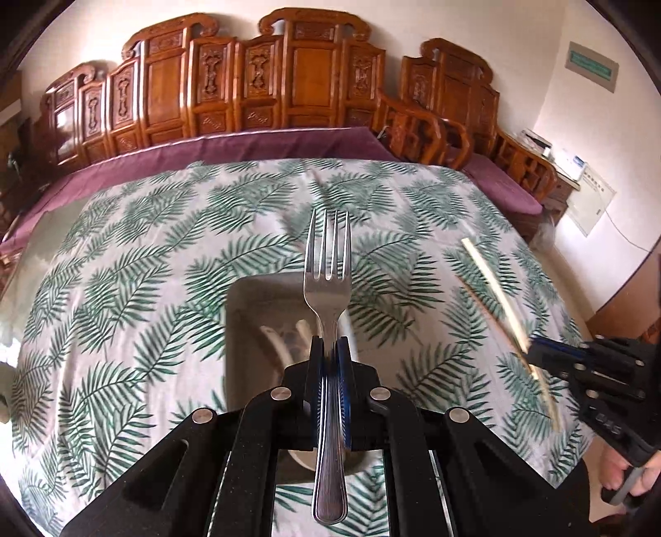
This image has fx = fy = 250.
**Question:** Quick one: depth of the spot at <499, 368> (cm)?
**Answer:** 28.4 centimeters, roughly.

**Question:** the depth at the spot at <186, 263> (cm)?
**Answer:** Estimated at 33.3 centimeters.

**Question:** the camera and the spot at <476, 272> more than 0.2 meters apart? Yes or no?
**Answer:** yes

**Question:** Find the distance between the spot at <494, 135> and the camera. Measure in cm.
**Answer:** I'd estimate 113.7 centimeters.

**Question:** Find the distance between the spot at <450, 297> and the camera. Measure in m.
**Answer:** The depth is 0.352 meters.

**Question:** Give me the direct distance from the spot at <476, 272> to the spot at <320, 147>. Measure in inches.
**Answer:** Around 29.7 inches.

